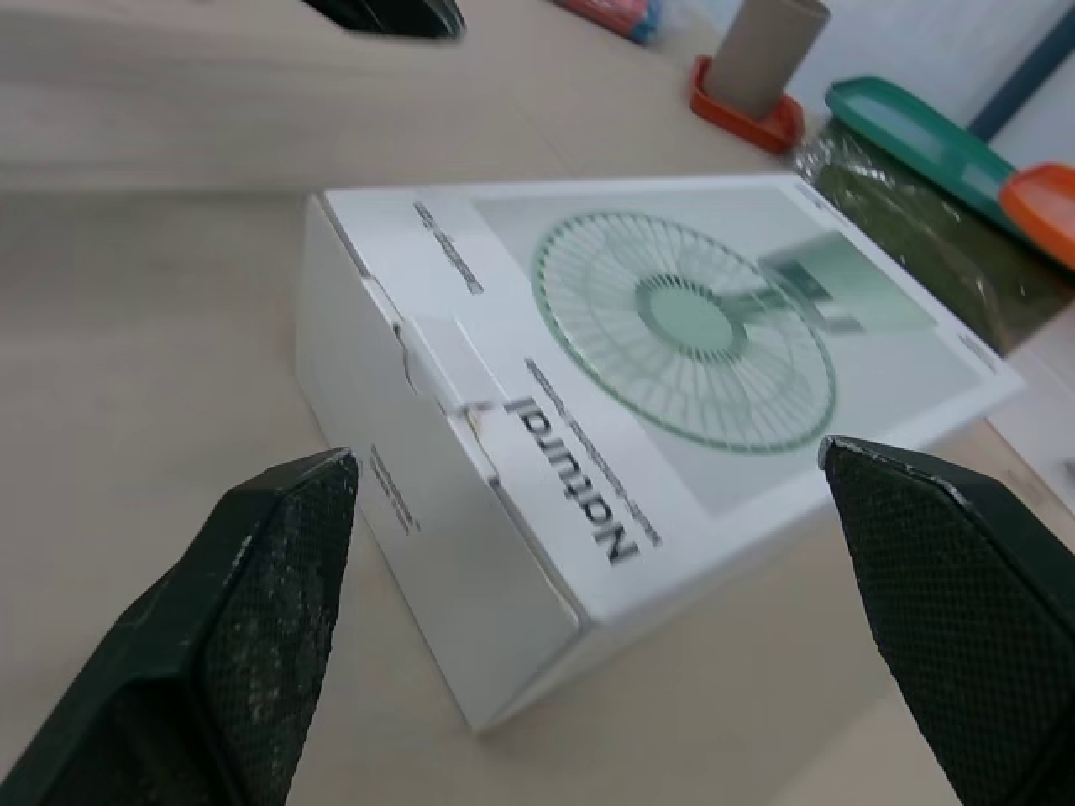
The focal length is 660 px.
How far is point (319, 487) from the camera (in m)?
0.08
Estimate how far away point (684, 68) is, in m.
0.64
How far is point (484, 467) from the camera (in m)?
0.15
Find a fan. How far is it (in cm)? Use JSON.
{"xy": [692, 336], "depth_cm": 20.9}
